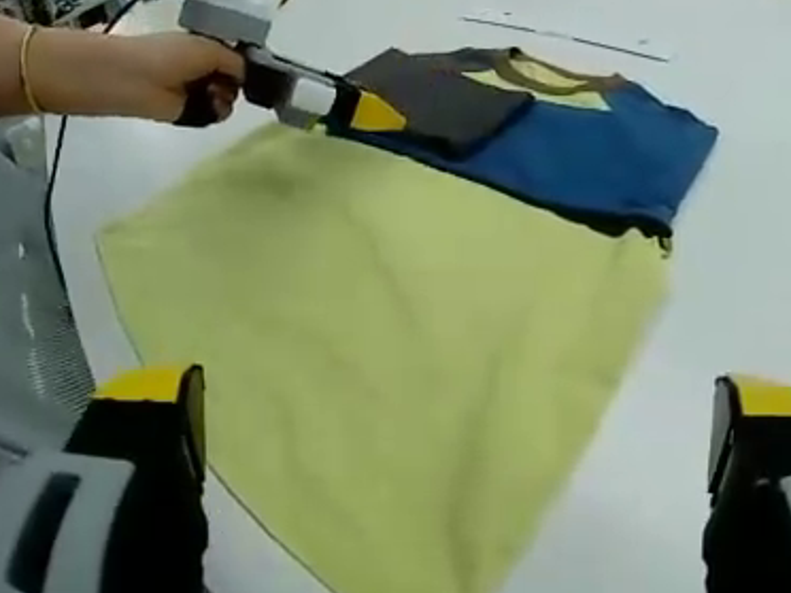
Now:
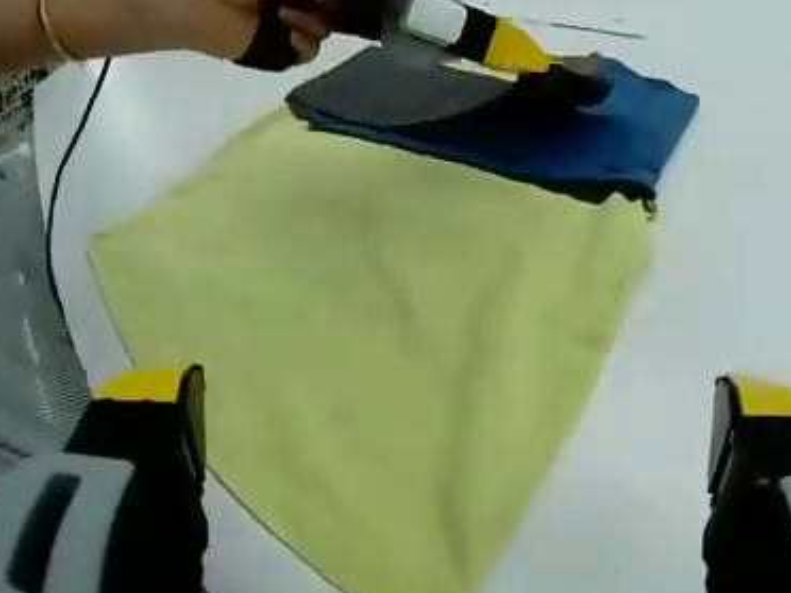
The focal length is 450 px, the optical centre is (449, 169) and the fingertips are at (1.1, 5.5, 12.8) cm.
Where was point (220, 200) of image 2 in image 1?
[228, 200]
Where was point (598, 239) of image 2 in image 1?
[614, 273]
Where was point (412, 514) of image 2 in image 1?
[417, 528]
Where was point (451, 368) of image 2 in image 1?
[461, 389]
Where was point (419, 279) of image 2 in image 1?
[429, 295]
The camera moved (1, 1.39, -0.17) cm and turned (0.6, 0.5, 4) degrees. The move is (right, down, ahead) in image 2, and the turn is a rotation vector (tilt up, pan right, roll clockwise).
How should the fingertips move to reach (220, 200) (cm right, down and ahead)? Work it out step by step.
Match in image 1: (228, 200)
Lens distortion: large, but it mostly cancels out here
Without the rotation = (228, 200) rotated by (-0.6, -0.5, -4) degrees = (226, 220)
Parallax in y = 220 - 200 = 20 px
Pixels from centre = 220 - 169 = 51 px
Depth = (focal length · move down - pixels from centre · move ahead) / parallax = (450 · 1.39 - 51 · (-0.17)) / 20 = (625.5 - (-8.67)) / 20 = 634.17 / 20 = 31.7 cm
Right of the camera ≈ -17.8 cm
Down from the camera ≈ 2.5 cm
Offset = (right, down, depth) - fingertips = (-17.8, 2.5, 31.7) - (1.1, 5.5, 12.8) = (-18.9, -3.0, 18.9) cm
If I closed now, would that point be between the fingertips? no
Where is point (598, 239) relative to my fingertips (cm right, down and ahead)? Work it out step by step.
Match in image 1: (614, 273)
Lens distortion: too large to triangulate
Depth ≈ 22.9 cm
Right of the camera ≈ 8.0 cm
Down from the camera ≈ 3.7 cm
Offset = (right, down, depth) - fingertips = (8.0, 3.7, 22.9) - (1.1, 5.5, 12.8) = (6.9, -1.8, 10.1) cm
If I closed now, would that point be between the fingertips? no
